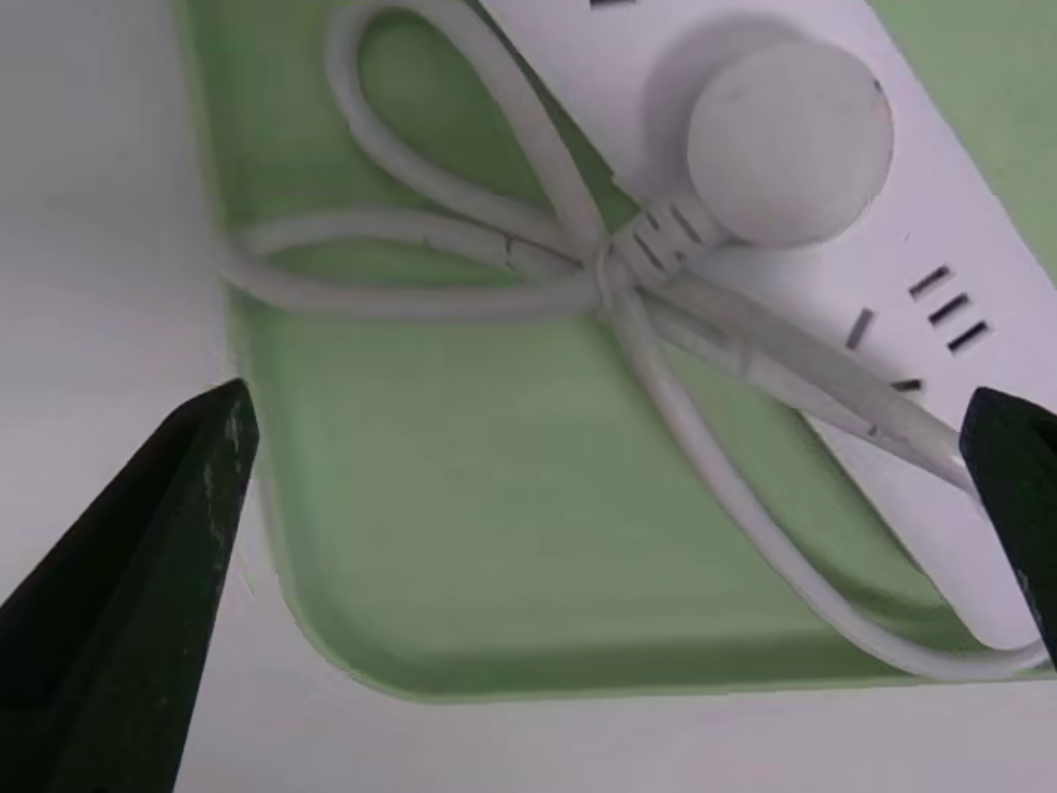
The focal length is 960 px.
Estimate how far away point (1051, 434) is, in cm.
10.7
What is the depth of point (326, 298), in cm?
18.7
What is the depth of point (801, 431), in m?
0.209
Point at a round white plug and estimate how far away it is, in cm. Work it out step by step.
Position in the image: (788, 141)
Endpoints: (685, 150), (893, 138)
Span in pixels = √((893 − 685)² + (150 − 138)²) = 208 px
True span ≈ 3.1 cm
Distance from the camera = focal length × true span / span in pixels = 960 × 3.1 / 208 = 14.3 cm
